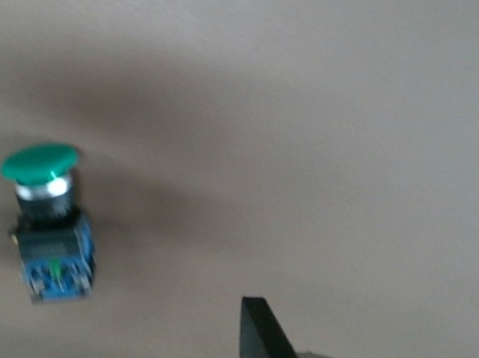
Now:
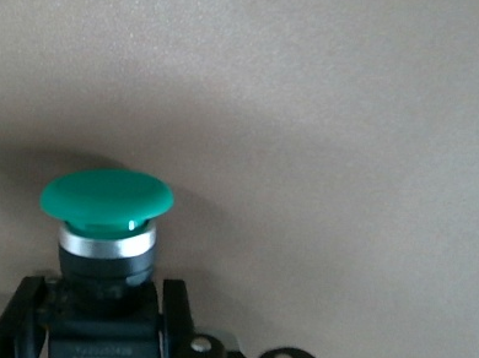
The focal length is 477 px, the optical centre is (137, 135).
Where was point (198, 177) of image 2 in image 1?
[102, 138]
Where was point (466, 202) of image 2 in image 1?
[271, 135]
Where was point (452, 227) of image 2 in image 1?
[265, 151]
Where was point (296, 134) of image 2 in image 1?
[159, 105]
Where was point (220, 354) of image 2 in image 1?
on the gripper
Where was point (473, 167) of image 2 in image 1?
[273, 112]
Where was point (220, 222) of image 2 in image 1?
[120, 164]
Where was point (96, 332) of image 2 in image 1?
[45, 234]
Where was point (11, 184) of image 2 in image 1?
out of view
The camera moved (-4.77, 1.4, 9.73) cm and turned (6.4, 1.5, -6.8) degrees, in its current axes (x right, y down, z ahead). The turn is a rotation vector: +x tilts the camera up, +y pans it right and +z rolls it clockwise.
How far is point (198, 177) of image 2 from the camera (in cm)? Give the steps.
In image 1: (102, 138)
Lens distortion: small
Corrected for the turn = (102, 138) rotated by (-6.4, -1.5, 6.8) degrees = (86, 187)
Parallax in x = 86 - 198 = -112 px
Pixels from centre = 86 - 137 = -51 px
Depth = (focal length * move right - pixels from centre * move ahead) / parallax = (477 * (-4.77) - (-51) * 9.73) / (-112) = (-2275.29 - (-496.23)) / (-112) = -1779.06 / (-112) = 15.9 cm
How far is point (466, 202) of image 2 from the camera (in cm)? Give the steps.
In image 1: (271, 135)
Lens distortion: small
Corrected for the turn = (271, 135) rotated by (-6.4, -1.5, 6.8) degrees = (255, 203)
Parallax in x = 255 - 466 = -211 px
Pixels from centre = 255 - 137 = 118 px
Depth = (focal length * move right - pixels from centre * move ahead) / parallax = (477 * (-4.77) - 118 * 9.73) / (-211) = (-2275.29 - 1148.14) / (-211) = -3423.43 / (-211) = 16.2 cm
